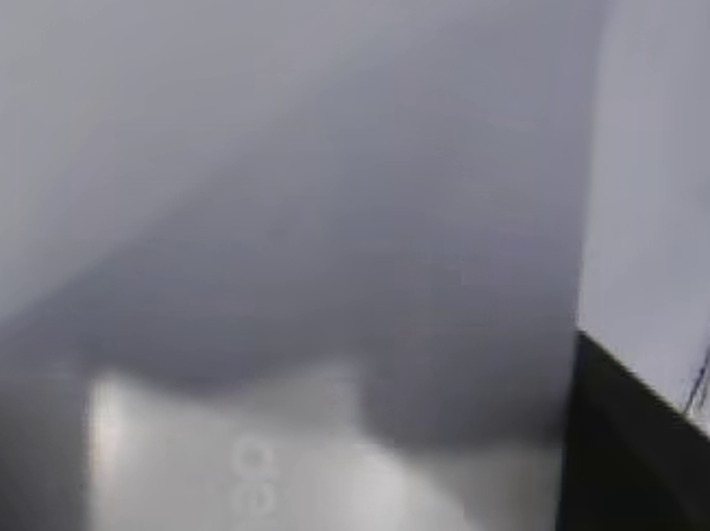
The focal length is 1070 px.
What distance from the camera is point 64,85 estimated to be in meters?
0.09

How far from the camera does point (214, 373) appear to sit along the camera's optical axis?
0.11 metres

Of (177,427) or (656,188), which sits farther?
(656,188)

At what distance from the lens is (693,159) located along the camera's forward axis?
0.24 meters

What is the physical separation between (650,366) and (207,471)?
170 mm

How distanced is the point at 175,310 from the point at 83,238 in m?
0.01

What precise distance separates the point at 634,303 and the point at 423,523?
14.9 centimetres

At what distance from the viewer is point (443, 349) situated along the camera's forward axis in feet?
0.36

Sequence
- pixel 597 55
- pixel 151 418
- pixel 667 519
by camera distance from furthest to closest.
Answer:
pixel 597 55 > pixel 151 418 > pixel 667 519

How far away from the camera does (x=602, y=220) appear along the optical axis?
0.24m

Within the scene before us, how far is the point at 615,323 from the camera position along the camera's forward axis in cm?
25.4

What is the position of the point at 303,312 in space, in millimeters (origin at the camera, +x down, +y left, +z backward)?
(5, 5, -104)

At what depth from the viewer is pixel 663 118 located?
23.7cm

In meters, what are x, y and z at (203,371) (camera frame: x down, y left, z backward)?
(0.010, 0.015, -0.105)

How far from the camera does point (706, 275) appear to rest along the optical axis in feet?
0.83

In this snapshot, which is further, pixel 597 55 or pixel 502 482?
pixel 597 55

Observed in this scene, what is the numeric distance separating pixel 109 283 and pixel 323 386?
24 millimetres

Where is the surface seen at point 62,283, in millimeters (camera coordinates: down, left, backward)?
(2, 28, -101)

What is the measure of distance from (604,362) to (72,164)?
55mm

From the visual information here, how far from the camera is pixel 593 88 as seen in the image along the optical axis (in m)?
0.23

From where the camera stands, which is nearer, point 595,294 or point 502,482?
point 502,482

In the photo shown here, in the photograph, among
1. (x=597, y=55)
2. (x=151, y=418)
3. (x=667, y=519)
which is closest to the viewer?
(x=667, y=519)

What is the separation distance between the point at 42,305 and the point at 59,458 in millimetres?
16
